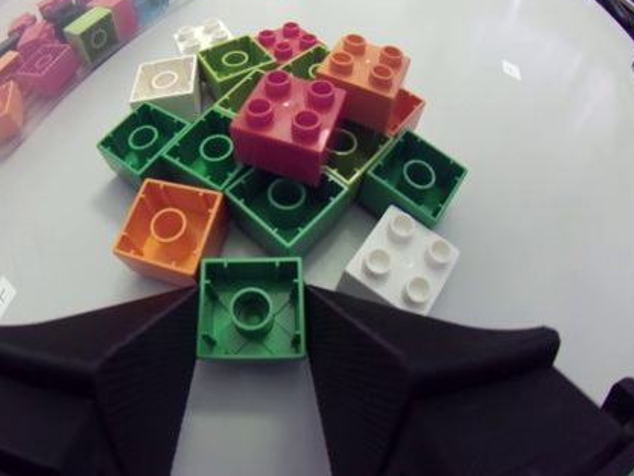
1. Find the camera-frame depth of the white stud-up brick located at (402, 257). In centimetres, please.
I'd say 11.4 cm.
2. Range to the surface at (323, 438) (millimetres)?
The surface at (323, 438) sits about 104 mm away.
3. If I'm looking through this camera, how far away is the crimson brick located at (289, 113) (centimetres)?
10.7 cm or so.
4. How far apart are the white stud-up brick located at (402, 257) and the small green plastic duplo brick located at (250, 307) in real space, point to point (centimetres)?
Straight line: 5.3 cm.
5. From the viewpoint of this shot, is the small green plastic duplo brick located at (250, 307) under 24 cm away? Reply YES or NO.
YES
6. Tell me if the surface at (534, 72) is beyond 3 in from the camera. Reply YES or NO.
YES
